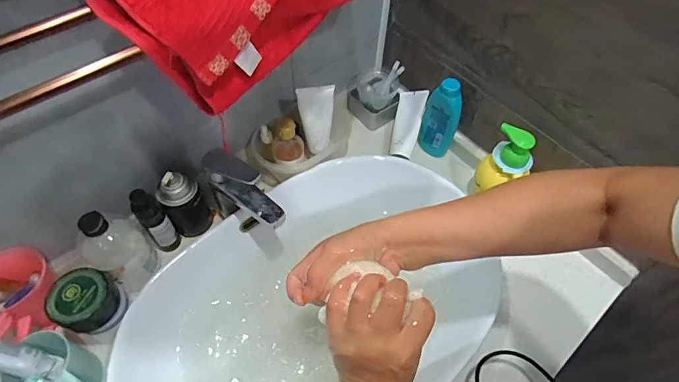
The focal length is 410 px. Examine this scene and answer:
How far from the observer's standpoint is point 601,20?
479 millimetres

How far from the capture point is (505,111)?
673 millimetres

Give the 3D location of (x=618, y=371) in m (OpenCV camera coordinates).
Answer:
(0.512, 0.331, 0.754)

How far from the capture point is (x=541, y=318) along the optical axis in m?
0.63

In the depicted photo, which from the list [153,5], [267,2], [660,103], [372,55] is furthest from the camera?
[372,55]

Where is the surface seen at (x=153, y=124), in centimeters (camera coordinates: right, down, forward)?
(-27.0, -9.7, 60.2)

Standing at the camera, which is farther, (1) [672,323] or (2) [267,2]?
(1) [672,323]

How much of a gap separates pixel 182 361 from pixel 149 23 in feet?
1.50

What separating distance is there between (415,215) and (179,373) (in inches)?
16.52

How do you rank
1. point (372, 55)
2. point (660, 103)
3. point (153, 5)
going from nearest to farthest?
point (153, 5) < point (660, 103) < point (372, 55)

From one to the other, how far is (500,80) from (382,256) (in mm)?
397

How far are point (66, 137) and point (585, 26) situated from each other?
2.177 ft

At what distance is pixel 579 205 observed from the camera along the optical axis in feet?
1.18

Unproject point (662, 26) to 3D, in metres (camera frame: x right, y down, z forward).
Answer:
(0.342, -0.174, 0.437)

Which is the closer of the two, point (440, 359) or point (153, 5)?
point (153, 5)

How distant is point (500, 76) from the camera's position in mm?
643

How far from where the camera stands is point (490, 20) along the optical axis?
0.59 metres

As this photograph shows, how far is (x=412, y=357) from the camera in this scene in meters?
0.33

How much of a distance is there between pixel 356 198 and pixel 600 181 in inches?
16.34

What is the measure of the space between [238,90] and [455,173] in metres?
0.48

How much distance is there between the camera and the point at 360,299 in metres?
0.34

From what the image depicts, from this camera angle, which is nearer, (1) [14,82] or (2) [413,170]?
(1) [14,82]

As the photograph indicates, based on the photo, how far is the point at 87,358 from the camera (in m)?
0.56
